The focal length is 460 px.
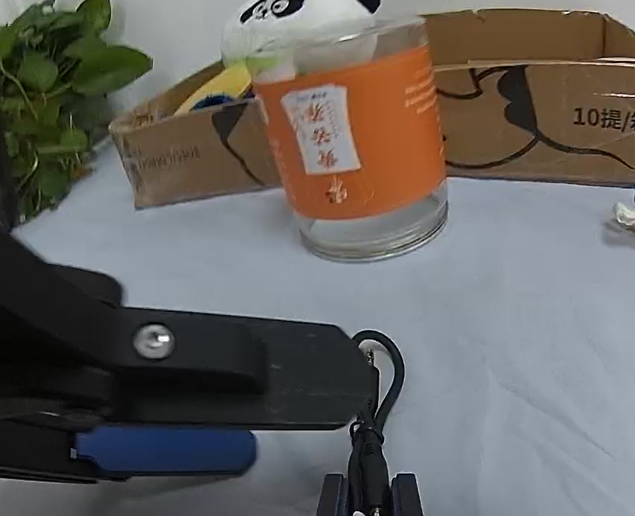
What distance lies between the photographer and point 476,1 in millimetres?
485

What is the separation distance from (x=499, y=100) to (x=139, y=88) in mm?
645

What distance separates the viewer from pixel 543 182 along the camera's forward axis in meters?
0.253

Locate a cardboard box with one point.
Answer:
(579,105)

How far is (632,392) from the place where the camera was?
130mm

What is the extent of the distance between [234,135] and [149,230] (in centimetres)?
10.3

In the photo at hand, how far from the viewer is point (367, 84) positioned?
0.597 ft

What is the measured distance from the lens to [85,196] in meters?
0.494

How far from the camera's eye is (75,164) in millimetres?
542

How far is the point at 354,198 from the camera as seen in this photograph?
8.43 inches

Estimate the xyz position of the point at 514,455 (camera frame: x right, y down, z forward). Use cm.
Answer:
(6.3, 6.1, 12.7)

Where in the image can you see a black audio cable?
[371, 455]

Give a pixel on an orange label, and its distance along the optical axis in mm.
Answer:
[363, 150], 200 mm

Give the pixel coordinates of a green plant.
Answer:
(50, 75)

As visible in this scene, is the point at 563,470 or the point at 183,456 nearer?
the point at 563,470

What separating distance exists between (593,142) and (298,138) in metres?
0.160

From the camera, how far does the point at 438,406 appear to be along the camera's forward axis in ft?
0.496

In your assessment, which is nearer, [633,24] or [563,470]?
[563,470]

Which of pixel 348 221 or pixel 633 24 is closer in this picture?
pixel 348 221

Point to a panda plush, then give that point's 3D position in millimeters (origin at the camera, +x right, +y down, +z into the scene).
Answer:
(296, 12), at (-23, -224, 374)

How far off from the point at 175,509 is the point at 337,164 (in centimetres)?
15.7

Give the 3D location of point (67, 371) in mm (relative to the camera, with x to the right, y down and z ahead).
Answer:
(-42, 16, 67)
